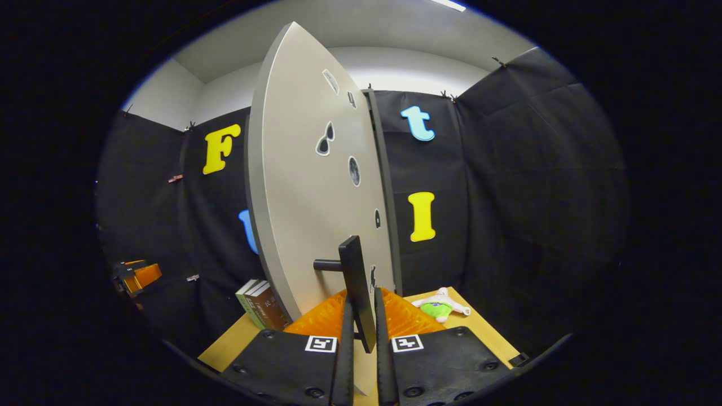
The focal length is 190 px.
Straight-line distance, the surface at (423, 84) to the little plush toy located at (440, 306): 146.2 cm.
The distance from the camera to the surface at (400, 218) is 96.8 cm.
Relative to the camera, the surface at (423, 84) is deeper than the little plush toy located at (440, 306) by 35.7 cm.
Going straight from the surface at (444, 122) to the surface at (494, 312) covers 141.1 cm.
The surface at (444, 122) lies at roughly 94.7 cm from the camera.
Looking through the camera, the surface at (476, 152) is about 87.0 cm away.
